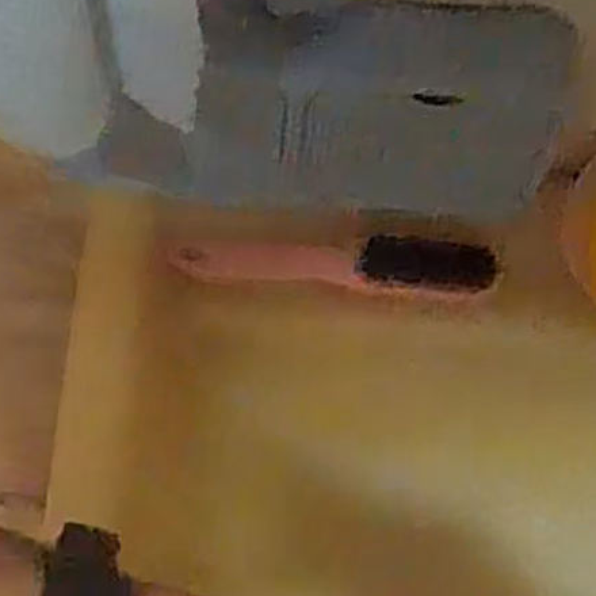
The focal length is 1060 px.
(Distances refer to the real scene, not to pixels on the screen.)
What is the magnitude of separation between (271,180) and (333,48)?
8.5cm

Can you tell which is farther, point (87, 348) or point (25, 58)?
point (87, 348)

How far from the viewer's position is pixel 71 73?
0.420 meters

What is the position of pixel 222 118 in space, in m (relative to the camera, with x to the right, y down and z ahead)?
(-0.036, -0.085, 0.509)

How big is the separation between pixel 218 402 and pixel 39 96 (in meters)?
0.252

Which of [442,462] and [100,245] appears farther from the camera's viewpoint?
[442,462]

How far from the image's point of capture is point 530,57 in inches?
18.98

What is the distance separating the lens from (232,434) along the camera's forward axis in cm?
63.4

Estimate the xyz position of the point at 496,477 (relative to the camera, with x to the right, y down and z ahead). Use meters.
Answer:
(0.121, 0.110, 0.646)

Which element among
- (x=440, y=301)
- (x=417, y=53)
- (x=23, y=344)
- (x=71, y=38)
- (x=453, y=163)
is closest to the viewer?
(x=71, y=38)

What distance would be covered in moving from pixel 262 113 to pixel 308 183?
5.3cm

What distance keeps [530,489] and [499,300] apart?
124 millimetres

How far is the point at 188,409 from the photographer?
24.53 inches

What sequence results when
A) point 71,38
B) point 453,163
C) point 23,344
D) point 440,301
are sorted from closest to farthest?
point 71,38 < point 453,163 < point 440,301 < point 23,344

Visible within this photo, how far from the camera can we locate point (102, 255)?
0.566 metres

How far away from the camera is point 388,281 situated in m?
0.605

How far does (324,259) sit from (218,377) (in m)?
0.095

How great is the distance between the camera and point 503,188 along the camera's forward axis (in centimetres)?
55.8

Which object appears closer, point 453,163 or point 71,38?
point 71,38

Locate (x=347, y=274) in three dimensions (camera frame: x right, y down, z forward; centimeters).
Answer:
(2.8, -1.3, 60.2)

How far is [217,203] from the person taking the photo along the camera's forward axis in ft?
1.833

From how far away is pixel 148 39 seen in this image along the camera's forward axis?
42.0 centimetres

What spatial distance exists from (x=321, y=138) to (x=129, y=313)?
0.154 metres
